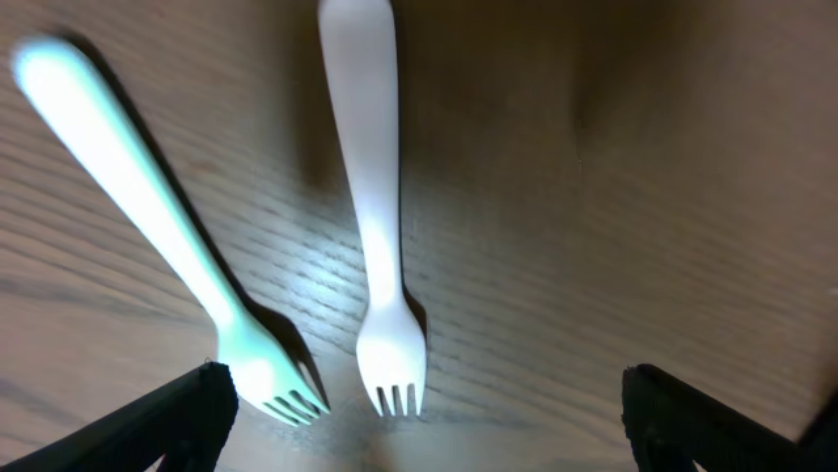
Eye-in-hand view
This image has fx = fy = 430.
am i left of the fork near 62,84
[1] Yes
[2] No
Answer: 2
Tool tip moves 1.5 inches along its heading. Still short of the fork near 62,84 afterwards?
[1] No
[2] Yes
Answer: 2
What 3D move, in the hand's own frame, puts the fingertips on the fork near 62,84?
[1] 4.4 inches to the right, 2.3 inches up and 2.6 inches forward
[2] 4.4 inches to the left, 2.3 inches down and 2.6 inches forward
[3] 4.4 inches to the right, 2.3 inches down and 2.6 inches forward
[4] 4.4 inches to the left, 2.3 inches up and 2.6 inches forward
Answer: 4
